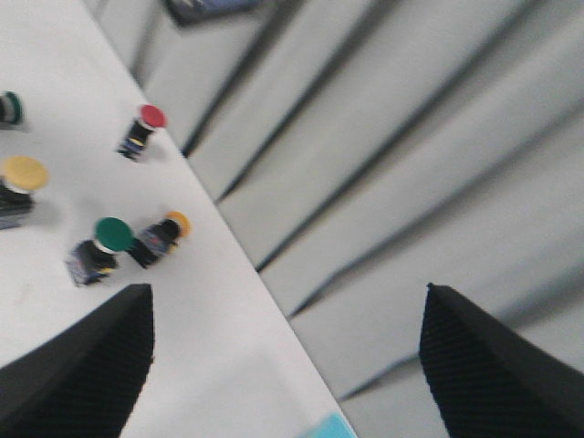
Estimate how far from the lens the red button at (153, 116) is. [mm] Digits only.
605
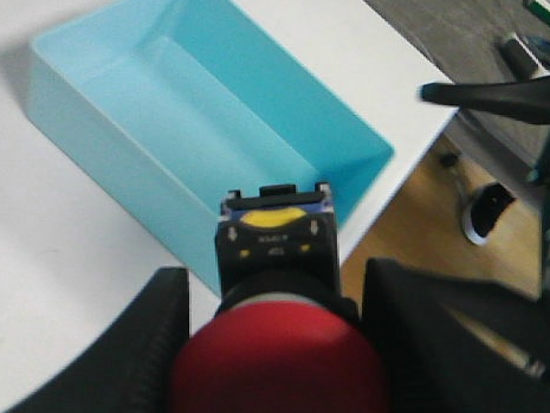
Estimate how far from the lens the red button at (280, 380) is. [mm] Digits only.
97
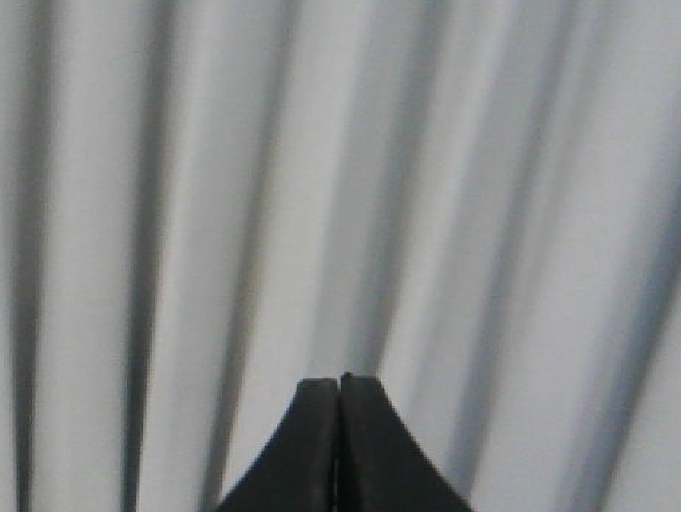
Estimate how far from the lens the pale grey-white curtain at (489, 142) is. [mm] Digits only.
605
